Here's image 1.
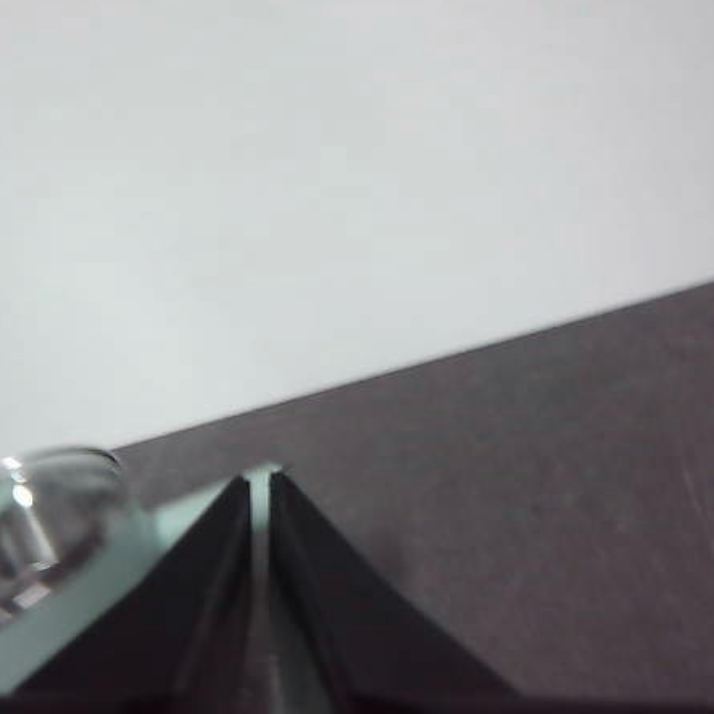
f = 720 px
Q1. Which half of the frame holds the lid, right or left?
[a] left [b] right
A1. [a]

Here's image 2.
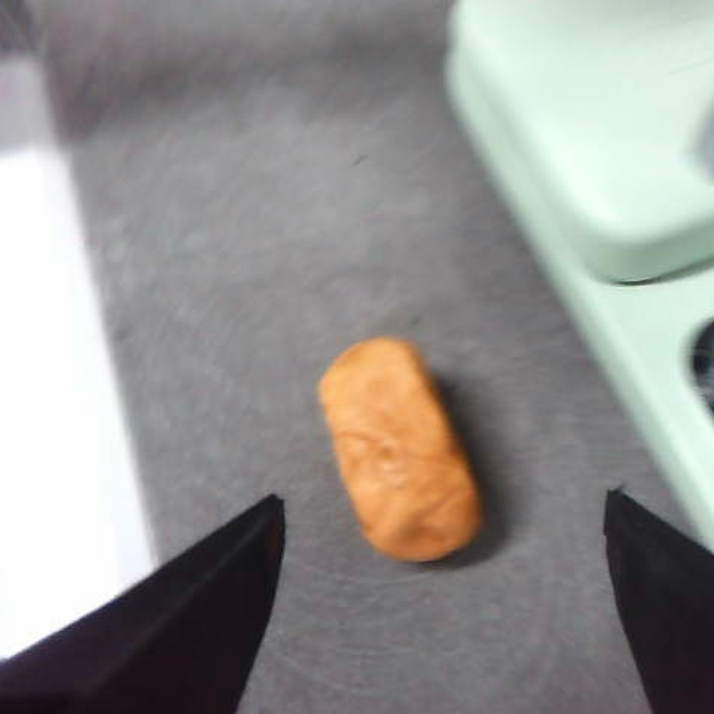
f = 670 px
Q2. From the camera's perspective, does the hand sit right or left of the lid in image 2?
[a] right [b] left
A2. [b]

